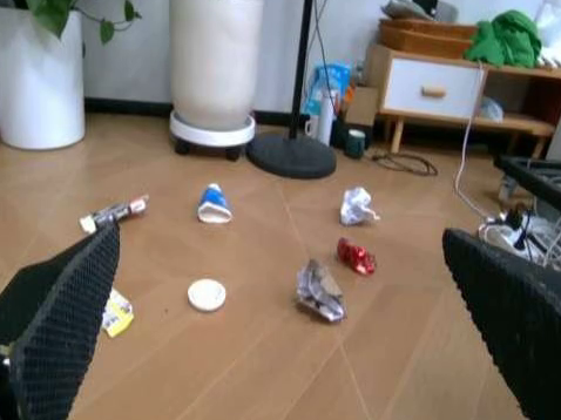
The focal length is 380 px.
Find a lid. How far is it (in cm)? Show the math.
Position in the image: (207, 292)
Endpoints: (187, 295), (225, 295)
Size in the image = 225 − 187 = 38 px
True size ≈ 9.7 cm
Depth = focal length × true size / size in the image = 380 × 9.7 / 38 = 97.0 cm
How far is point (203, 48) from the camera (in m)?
1.491
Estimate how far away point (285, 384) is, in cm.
78.3
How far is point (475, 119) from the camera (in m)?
1.909
